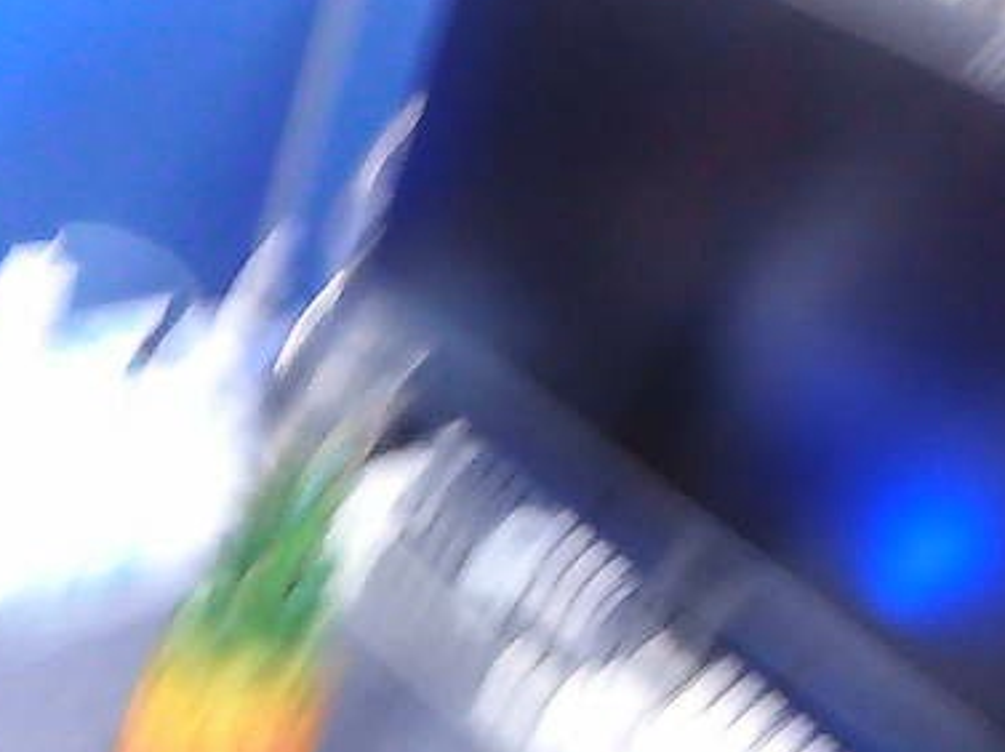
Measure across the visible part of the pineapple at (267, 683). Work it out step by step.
True span ≈ 9.5 cm
Edges: (166, 632), (323, 711)
Apparent span = √((323 − 166)² + (711 − 632)²) = 176 px
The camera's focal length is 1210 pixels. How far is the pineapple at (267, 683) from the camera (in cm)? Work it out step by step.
Depth = focal length × true span / apparent span = 1210 × 9.5 / 176 = 65.3 cm
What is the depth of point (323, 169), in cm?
111.2
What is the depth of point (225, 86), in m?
1.008
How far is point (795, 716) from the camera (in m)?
0.879
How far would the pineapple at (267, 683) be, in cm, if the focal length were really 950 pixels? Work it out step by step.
Depth = focal length × true span / apparent span = 950 × 9.5 / 176 = 51.3 cm
